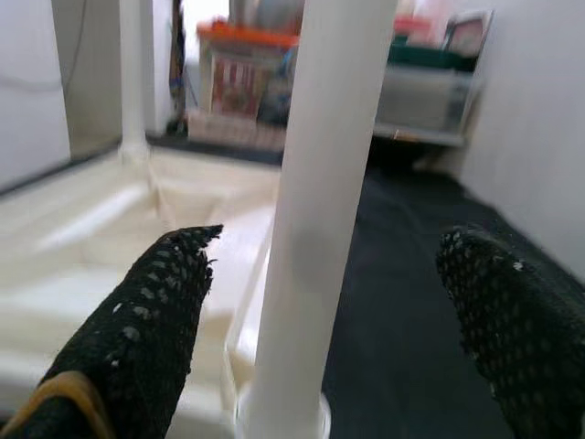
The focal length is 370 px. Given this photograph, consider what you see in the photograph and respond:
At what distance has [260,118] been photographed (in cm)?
121.5

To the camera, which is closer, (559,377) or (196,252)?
(559,377)

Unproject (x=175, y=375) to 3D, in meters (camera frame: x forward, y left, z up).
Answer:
(0.072, 0.023, -0.031)

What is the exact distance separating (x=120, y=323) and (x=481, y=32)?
996mm

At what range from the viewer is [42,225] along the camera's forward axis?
0.392m

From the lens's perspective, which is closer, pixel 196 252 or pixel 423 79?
pixel 196 252

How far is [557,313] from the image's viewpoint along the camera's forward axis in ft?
0.216

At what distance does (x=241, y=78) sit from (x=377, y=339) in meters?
1.069

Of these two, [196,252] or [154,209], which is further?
[154,209]

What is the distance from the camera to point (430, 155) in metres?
0.934

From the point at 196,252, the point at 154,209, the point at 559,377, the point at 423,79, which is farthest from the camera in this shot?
the point at 423,79

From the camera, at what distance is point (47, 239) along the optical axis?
1.227 feet

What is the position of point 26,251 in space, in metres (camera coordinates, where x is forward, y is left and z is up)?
(0.348, 0.250, -0.035)

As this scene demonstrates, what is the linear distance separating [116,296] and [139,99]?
0.597 meters

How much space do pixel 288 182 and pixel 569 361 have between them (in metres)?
0.095

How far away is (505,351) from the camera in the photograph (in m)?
0.070

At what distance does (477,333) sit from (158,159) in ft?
2.066

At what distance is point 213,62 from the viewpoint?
1191 mm

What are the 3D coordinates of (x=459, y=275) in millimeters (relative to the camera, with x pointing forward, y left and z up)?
(89, -41, -15)

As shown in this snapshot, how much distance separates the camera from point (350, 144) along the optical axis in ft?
0.413

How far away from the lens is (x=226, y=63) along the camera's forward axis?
1.186 metres

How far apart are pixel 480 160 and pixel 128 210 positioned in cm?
70.1

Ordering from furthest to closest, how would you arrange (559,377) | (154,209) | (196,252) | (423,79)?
(423,79) → (154,209) → (196,252) → (559,377)
